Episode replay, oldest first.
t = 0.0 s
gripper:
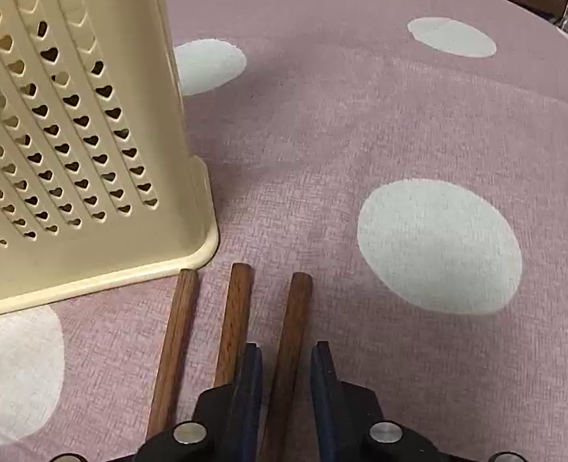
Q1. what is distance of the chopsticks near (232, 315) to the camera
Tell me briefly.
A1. 0.133 m from the camera.

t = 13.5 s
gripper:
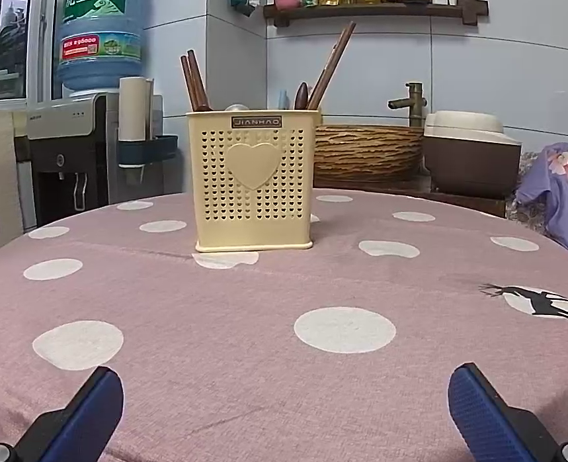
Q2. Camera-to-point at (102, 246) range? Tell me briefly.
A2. Maybe 0.471 m.

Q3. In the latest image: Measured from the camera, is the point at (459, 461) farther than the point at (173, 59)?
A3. no

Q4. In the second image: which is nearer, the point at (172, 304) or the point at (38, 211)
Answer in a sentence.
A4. The point at (172, 304) is closer to the camera.

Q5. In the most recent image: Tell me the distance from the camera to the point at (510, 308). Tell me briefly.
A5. 0.296 m or so.

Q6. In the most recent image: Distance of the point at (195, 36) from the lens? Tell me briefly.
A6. Estimated at 1.067 m.

